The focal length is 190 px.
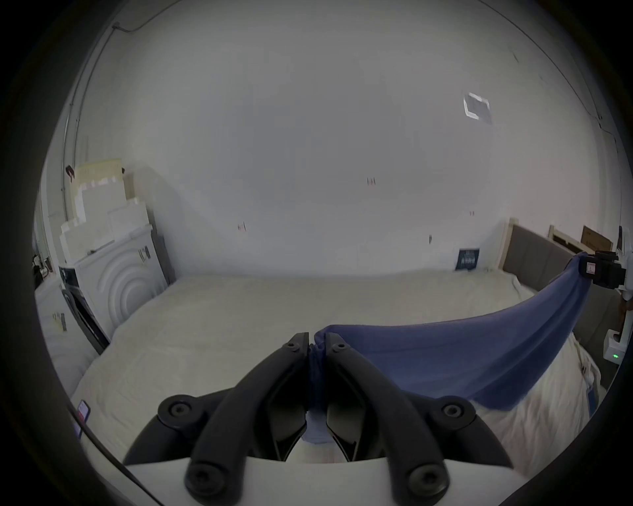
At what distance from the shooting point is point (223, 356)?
18.18 inches

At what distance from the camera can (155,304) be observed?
0.656 metres

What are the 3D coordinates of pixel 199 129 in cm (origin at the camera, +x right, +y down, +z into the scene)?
(-62.3, -66.1, 71.7)

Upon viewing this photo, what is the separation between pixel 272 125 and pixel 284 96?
0.156 m

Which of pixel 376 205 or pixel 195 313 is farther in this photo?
pixel 376 205

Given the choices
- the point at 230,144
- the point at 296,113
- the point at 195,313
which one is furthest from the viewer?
the point at 230,144

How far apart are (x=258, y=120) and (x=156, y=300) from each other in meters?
1.004

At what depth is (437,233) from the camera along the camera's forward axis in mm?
855

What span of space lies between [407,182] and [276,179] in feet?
2.023

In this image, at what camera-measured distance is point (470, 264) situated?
0.903 meters

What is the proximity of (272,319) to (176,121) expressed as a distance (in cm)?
119.6

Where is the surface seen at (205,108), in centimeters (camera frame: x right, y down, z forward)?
(-58.8, -76.9, 66.9)

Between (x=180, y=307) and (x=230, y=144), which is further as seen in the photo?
(x=230, y=144)

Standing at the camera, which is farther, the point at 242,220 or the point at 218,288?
the point at 242,220

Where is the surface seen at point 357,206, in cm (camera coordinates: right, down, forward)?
(18.7, -22.0, 84.0)

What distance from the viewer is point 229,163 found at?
79.3 centimetres

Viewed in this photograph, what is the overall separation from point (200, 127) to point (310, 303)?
1.048 m

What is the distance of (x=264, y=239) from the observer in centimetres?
92.9

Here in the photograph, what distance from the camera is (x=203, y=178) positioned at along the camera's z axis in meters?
0.822

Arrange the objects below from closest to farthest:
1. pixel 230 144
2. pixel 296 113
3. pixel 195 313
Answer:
1. pixel 195 313
2. pixel 296 113
3. pixel 230 144

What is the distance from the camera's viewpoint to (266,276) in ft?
3.266

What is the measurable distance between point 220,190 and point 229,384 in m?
0.861

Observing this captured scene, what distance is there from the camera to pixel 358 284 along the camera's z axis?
2.747ft
